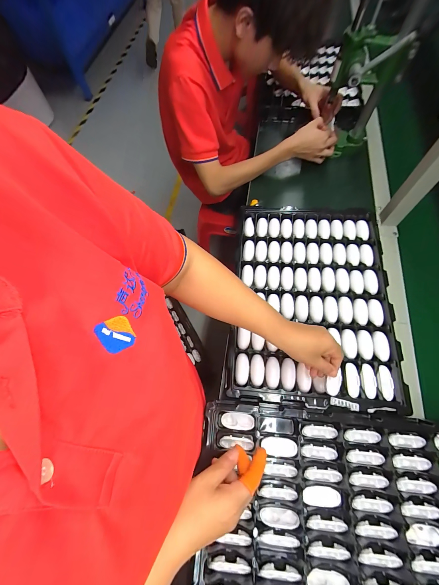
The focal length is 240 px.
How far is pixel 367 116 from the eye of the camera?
0.671 metres

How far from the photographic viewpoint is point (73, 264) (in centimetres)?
15.0

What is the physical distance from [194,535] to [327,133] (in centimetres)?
87.5

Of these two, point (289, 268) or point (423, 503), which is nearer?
point (423, 503)

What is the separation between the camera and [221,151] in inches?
32.76

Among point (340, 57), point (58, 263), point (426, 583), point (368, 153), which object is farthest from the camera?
point (368, 153)

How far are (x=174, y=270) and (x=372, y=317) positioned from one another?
439mm

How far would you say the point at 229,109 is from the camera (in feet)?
2.463

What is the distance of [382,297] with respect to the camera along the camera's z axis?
20.82 inches

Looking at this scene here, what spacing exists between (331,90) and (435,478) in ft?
2.898

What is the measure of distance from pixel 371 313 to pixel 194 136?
633mm

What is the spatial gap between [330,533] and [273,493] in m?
0.093

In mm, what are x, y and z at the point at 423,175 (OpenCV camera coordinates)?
(422, -242, 502)

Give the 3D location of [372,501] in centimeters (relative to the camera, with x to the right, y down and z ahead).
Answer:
(23.9, 32.7, 37.9)

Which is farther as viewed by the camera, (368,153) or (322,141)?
(368,153)

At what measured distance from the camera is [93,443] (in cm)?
15.2

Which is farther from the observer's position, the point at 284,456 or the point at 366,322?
the point at 366,322

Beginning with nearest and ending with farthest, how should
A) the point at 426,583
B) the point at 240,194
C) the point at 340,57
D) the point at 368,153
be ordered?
1. the point at 426,583
2. the point at 340,57
3. the point at 368,153
4. the point at 240,194

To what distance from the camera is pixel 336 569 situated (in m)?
0.350

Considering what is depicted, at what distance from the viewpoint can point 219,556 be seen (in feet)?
1.187

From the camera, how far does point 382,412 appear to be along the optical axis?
43.6 centimetres

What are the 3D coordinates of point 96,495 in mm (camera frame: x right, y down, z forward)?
(-73, 121, 145)

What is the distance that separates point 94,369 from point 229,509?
0.817 feet
